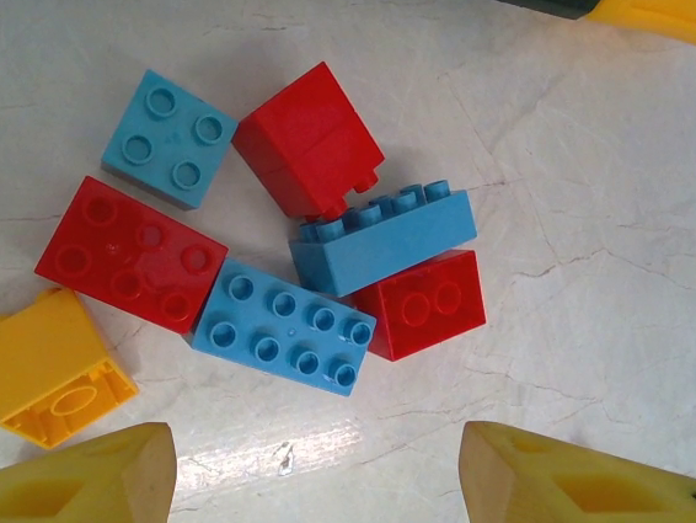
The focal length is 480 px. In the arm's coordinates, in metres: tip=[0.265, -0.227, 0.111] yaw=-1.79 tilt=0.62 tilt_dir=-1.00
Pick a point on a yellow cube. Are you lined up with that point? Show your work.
Yellow cube: pixel (51, 378)
Where the gripper would land, going straight down: (199, 357)
Error right in the image ≈ -0.047 m
Error up in the image ≈ 0.005 m (measured parallel to the ground, though from here the point appears below the landing spot)
Image right, in the arm's axes = (cos(yaw), sin(yaw)) = (cos(-1.79), sin(-1.79)) = (-0.217, -0.976)
Image up, in the arm's axes = (-sin(yaw), cos(yaw)) = (0.976, -0.217)
Move = error right × image right + error up × image up = -0.047 × (-0.217, -0.976) + 0.005 × (0.976, -0.217) = (0.015, 0.045) m
Target = tip + move = (0.265, -0.227) + (0.015, 0.045) = (0.280, -0.182) m
Distance to move = √(0.015² + 0.045²) = 0.047 m
Lined up (within 0.02 m)? 0.047 ≥ 0.02, so no
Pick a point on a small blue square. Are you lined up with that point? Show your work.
Small blue square: pixel (170, 142)
Where the gripper would land, going straight down: (199, 357)
Error right in the image ≈ -0.013 m
Error up in the image ≈ 0.072 m
Image right, in the arm's axes = (cos(yaw), sin(yaw)) = (cos(-1.79), sin(-1.79)) = (-0.217, -0.976)
Image up, in the arm's axes = (-sin(yaw), cos(yaw)) = (0.976, -0.217)
Move = error right × image right + error up × image up = -0.013 × (-0.217, -0.976) + 0.072 × (0.976, -0.217) = (0.073, -0.003) m
Target = tip + move = (0.265, -0.227) + (0.073, -0.003) = (0.338, -0.230) m
Distance to move = √(0.073² + (-0.003)²) = 0.073 m
Lined up (within 0.02 m)? 0.073 ≥ 0.02, so no
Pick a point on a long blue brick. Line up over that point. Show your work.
Long blue brick: pixel (342, 255)
Where the gripper would land, going straight down: (199, 357)
Error right in the image ≈ 0.040 m
Error up in the image ≈ 0.037 m
Image right, in the arm's axes = (cos(yaw), sin(yaw)) = (cos(-1.79), sin(-1.79)) = (-0.217, -0.976)
Image up, in the arm's axes = (-sin(yaw), cos(yaw)) = (0.976, -0.217)
Move = error right × image right + error up × image up = 0.040 × (-0.217, -0.976) + 0.037 × (0.976, -0.217) = (0.027, -0.047) m
Target = tip + move = (0.265, -0.227) + (0.027, -0.047) = (0.292, -0.274) m
Distance to move = √(0.027² + (-0.047)²) = 0.054 m
Lined up before moving (within 0.02 m)? 0.054 ≥ 0.02, so no
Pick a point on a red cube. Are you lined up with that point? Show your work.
Red cube: pixel (308, 144)
Where the gripper would land, going straight down: (199, 357)
Error right in the image ≈ 0.027 m
Error up in the image ≈ 0.073 m
Image right, in the arm's axes = (cos(yaw), sin(yaw)) = (cos(-1.79), sin(-1.79)) = (-0.217, -0.976)
Image up, in the arm's axes = (-sin(yaw), cos(yaw)) = (0.976, -0.217)
Move = error right × image right + error up × image up = 0.027 × (-0.217, -0.976) + 0.073 × (0.976, -0.217) = (0.065, -0.042) m
Target = tip + move = (0.265, -0.227) + (0.065, -0.042) = (0.330, -0.269) m
Distance to move = √(0.065² + (-0.042)²) = 0.077 m
Lined up (within 0.02 m)? 0.077 ≥ 0.02, so no
